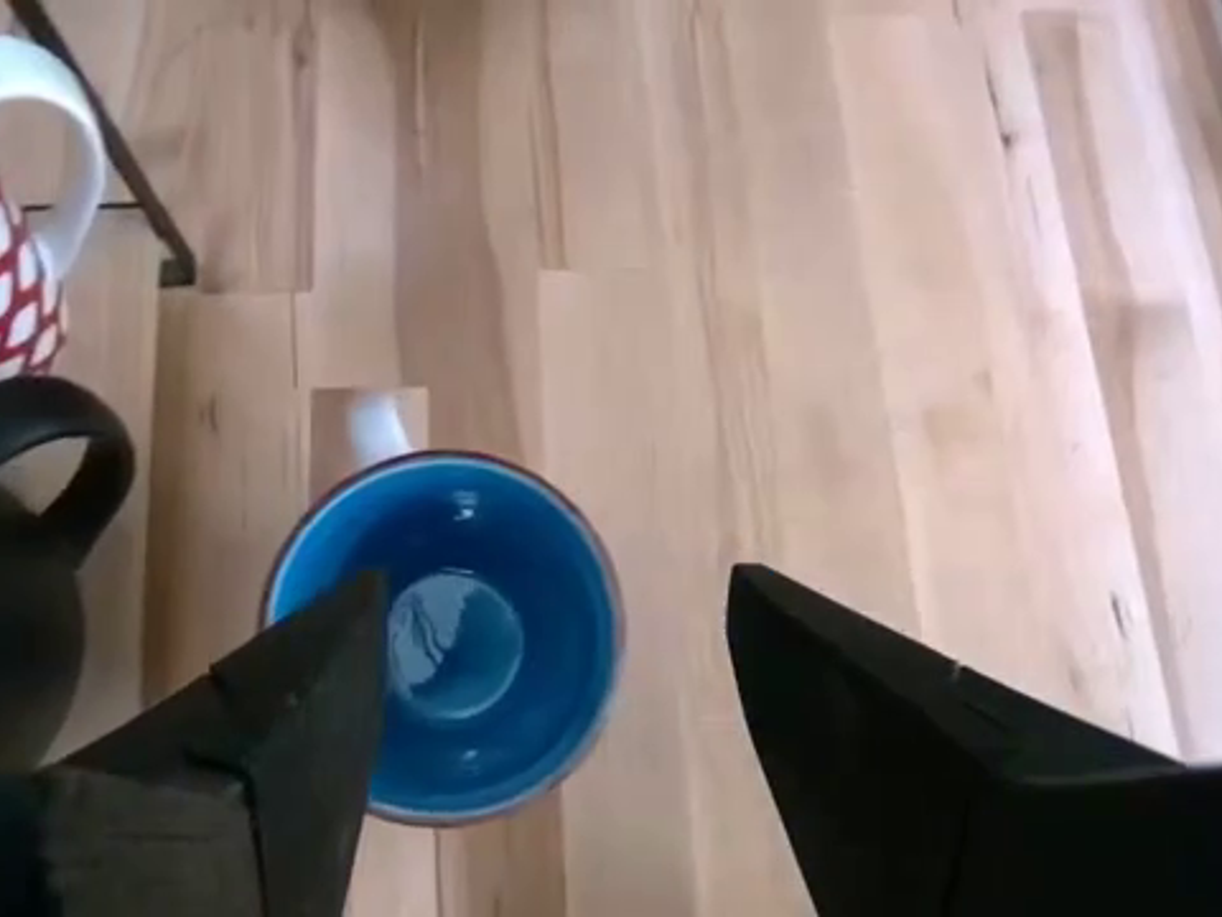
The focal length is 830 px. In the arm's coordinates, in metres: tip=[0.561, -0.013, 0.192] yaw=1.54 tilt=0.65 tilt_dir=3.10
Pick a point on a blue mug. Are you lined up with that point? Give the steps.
Blue mug: at (449, 635)
Where the gripper would land if lowered straight down: (515, 667)
Offset right in the image ≈ -0.022 m
Offset up in the image ≈ 0.011 m
Image right, in the arm's axes = (cos(yaw), sin(yaw)) = (cos(1.54), sin(1.54)) = (0.031, 1.000)
Image up, in the arm's axes = (-sin(yaw), cos(yaw)) = (-1.000, 0.031)
Move = offset right × image right + offset up × image up = -0.022 × (0.031, 1.000) + 0.011 × (-1.000, 0.031) = (-0.012, -0.022) m
New position = tip + move = (0.561, -0.013) + (-0.012, -0.022) = (0.549, -0.035) m
Distance to move = √((-0.012)² + (-0.022)²) = 0.025 m
Lined up (within 0.02 m)? 0.025 ≥ 0.02, so no
